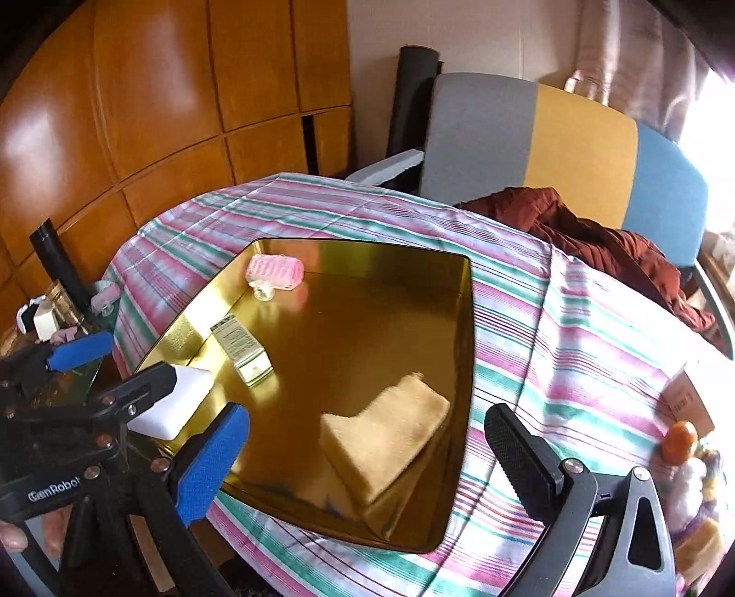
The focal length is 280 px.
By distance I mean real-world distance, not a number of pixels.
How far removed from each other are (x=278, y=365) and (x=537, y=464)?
0.241 meters

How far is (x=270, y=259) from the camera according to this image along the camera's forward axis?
1.107 ft

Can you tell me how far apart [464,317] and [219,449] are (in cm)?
24.6

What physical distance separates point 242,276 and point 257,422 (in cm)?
19.7

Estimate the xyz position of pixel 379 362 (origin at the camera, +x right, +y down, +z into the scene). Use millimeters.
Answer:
(13, 37, 262)

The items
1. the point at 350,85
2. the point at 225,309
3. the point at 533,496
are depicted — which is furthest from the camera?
the point at 350,85

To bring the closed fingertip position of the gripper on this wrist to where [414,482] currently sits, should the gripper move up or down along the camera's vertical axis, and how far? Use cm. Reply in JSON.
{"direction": "down", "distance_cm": 8.2}

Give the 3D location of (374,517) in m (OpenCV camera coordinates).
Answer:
(0.006, 0.138, 0.165)

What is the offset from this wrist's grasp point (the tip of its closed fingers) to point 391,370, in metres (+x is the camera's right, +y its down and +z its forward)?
(0.022, 0.008, 0.126)

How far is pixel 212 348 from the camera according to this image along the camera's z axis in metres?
0.283

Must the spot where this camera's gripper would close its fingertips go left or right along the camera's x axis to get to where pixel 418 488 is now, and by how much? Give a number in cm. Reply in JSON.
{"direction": "right", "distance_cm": 3.7}

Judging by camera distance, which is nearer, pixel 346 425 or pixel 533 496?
pixel 533 496

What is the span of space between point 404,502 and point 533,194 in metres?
0.613

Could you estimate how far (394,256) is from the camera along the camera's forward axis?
1.038 feet

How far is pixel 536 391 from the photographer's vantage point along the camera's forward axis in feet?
0.745

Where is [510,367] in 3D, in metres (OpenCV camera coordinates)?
(0.139, 0.043, 0.245)

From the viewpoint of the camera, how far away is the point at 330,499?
6.95 inches

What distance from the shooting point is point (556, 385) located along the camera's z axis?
233 millimetres

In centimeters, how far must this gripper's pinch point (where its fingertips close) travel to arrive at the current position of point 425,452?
10.4

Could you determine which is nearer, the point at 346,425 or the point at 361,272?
the point at 346,425

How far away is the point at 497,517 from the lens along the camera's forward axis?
156mm

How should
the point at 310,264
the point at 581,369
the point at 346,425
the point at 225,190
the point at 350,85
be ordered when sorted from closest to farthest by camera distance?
the point at 346,425 → the point at 581,369 → the point at 310,264 → the point at 225,190 → the point at 350,85

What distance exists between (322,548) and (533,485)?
0.515ft

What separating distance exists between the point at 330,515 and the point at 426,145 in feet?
3.581

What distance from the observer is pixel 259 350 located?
236mm

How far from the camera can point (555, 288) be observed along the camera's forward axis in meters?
0.324

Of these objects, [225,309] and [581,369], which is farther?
[225,309]
